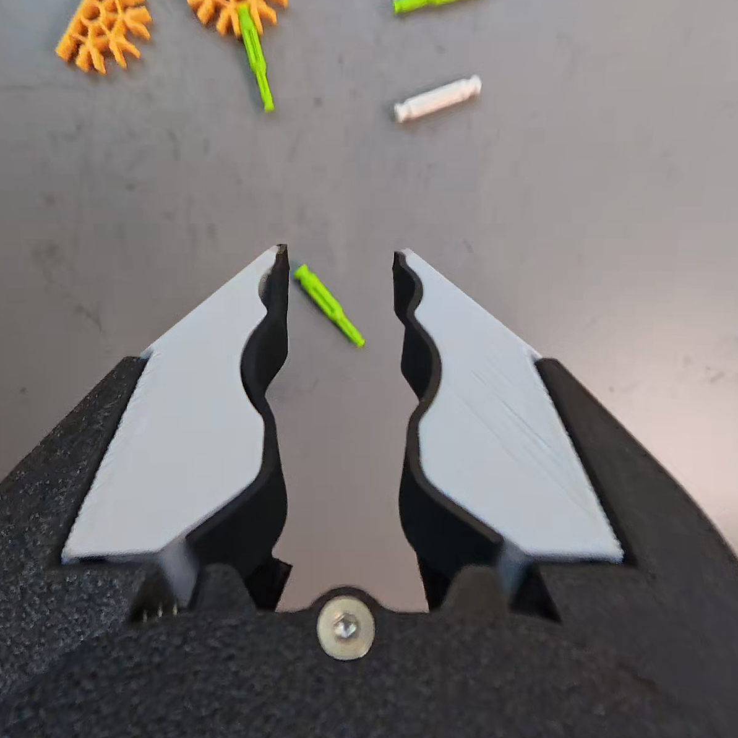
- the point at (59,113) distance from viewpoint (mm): 167
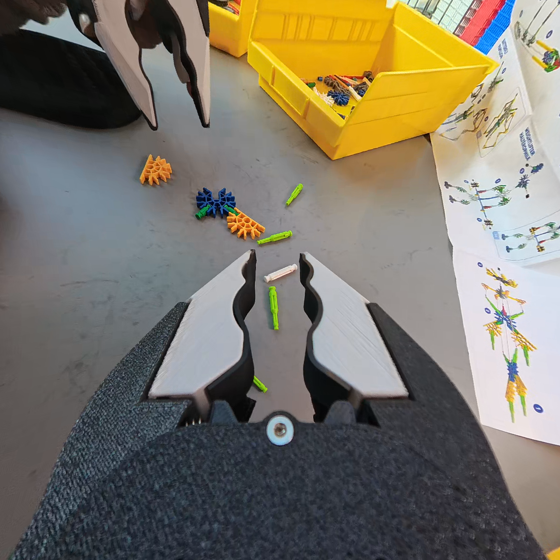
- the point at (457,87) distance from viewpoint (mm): 329
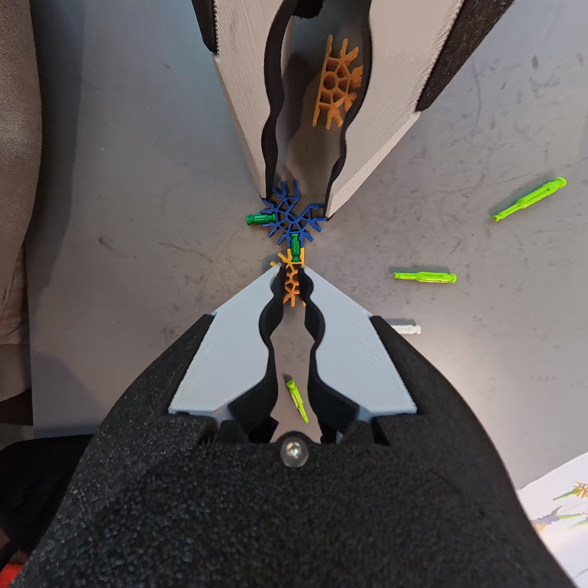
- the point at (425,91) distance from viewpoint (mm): 82
